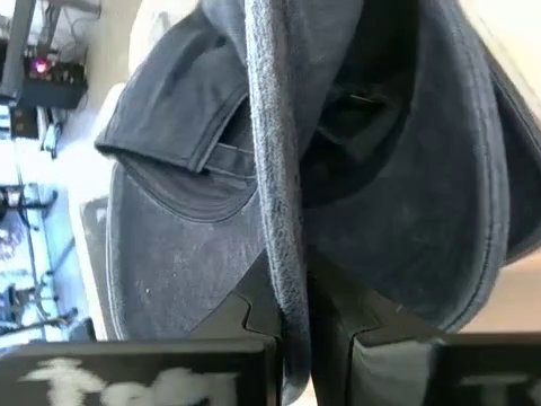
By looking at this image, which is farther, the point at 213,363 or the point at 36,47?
the point at 36,47

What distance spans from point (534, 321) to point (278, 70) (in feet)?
0.742

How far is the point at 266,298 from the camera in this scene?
2.76 inches

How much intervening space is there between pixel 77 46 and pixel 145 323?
3.377 meters

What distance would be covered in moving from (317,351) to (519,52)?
22.3 centimetres

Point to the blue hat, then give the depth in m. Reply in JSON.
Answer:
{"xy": [280, 271], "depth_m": 0.078}

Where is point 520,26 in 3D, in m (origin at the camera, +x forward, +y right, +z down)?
(0.213, 0.144, -0.102)

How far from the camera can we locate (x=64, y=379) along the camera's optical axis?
0.033 m

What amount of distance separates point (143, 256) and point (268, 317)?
0.433 feet

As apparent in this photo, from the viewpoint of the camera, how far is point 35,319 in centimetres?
345.8

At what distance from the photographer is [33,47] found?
9.112 ft

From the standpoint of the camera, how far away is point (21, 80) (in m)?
2.738

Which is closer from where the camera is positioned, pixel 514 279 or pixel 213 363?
pixel 213 363

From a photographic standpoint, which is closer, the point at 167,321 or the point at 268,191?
the point at 268,191

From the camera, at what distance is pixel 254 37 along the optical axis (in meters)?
0.080

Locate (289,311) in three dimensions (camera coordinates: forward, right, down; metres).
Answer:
(0.075, 0.004, 0.022)

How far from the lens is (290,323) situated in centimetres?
7.4

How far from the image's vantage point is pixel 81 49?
9.564ft
